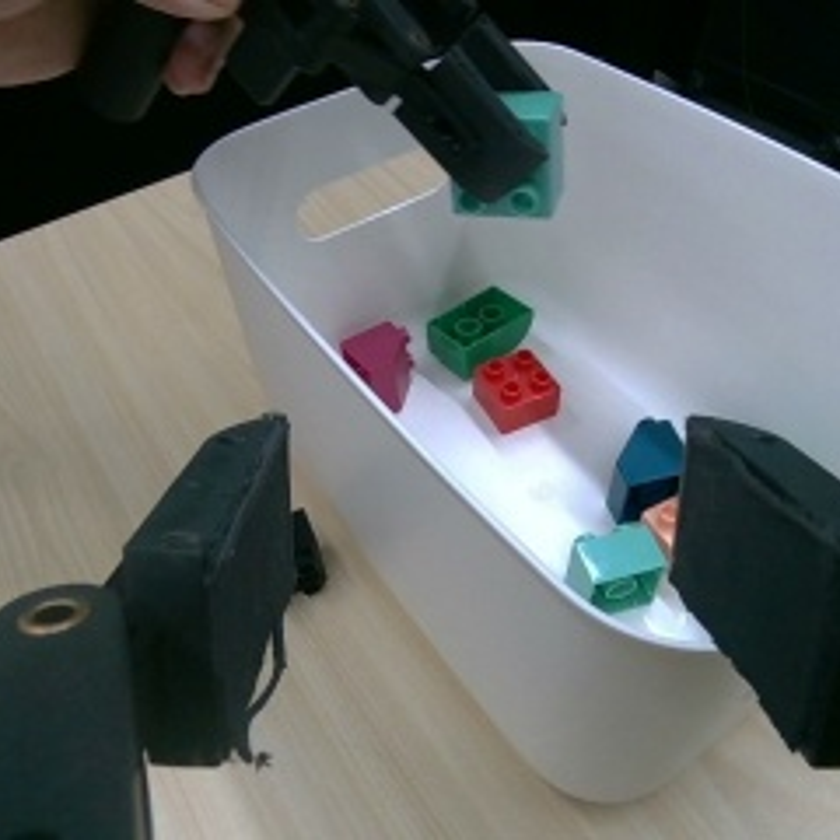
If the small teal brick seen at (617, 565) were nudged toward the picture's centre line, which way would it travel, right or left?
left
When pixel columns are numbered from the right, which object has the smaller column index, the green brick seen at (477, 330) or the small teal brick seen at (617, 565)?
the small teal brick
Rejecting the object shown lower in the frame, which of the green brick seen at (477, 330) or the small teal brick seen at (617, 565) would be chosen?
the green brick
